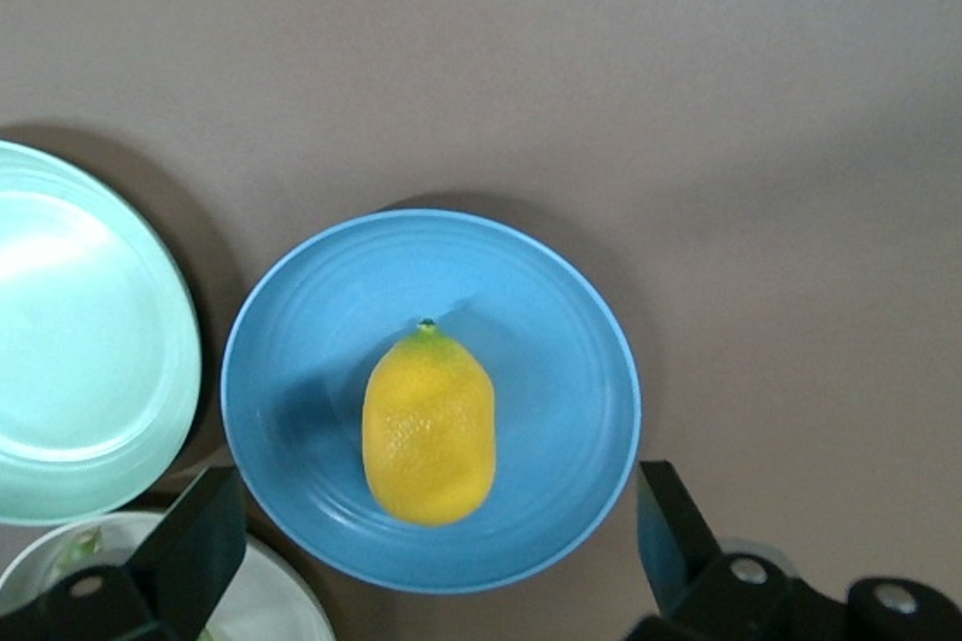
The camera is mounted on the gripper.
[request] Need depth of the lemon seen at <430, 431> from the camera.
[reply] Roughly 0.273m.
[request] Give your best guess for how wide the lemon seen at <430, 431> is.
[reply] Something like 0.057m.
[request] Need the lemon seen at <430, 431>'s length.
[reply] Probably 0.088m.
